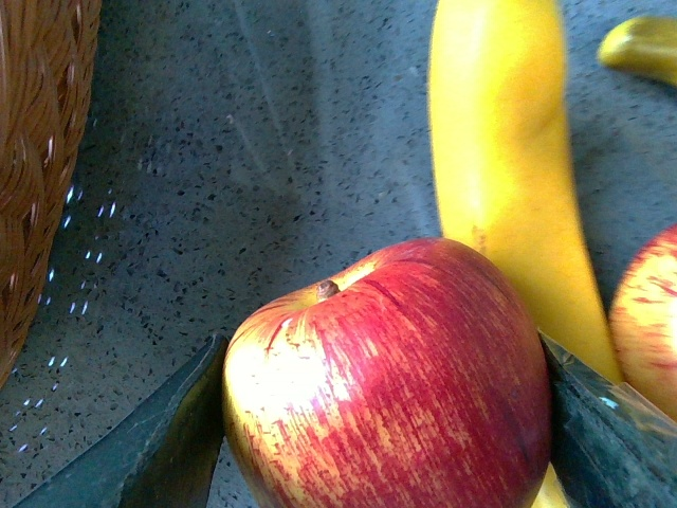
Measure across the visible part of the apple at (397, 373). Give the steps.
Real size ≈ 6.3 cm
Endpoints: (223, 373), (547, 373)
Apparent size = 547 − 223 = 324 px
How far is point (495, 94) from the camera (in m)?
0.107
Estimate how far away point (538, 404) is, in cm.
7.7
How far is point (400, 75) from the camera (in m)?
0.166
